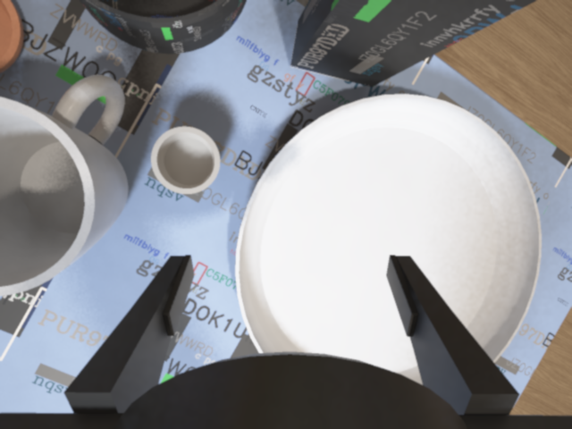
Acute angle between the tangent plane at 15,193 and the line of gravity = 7 deg
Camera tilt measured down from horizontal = 77 deg
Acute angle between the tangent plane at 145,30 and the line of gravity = 0 deg
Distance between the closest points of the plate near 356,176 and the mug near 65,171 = 7.4 centimetres
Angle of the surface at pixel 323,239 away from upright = 90 deg
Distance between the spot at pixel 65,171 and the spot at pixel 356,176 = 20.0 centimetres
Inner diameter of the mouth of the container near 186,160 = 3.5 centimetres
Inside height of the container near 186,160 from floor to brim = 2.5 centimetres
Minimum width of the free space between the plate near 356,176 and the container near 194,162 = 2.6 centimetres
